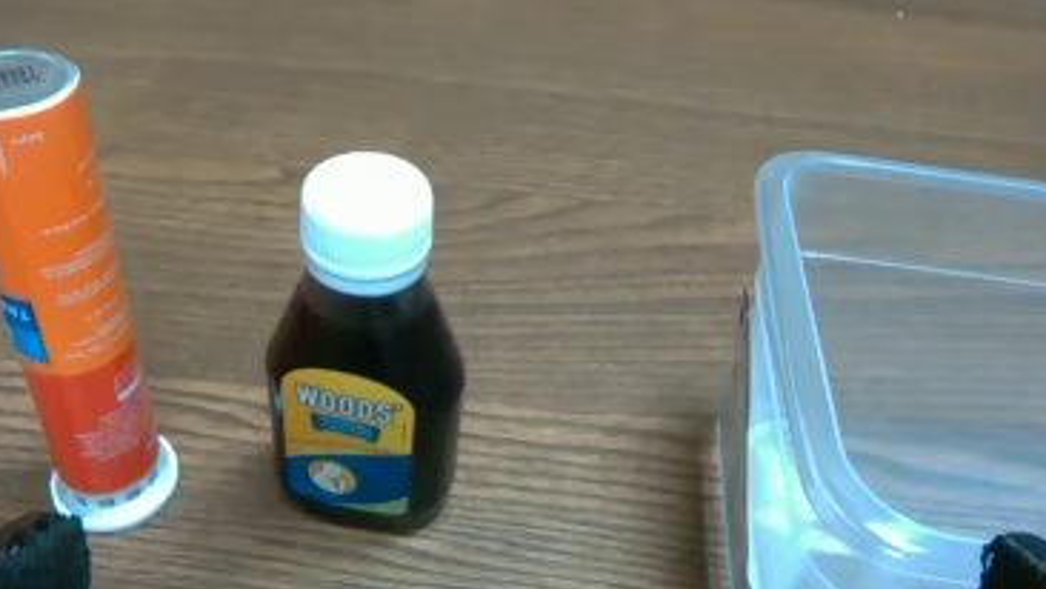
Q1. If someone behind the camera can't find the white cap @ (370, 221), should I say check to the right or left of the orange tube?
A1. right

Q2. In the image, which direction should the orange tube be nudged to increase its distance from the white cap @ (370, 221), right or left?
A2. left

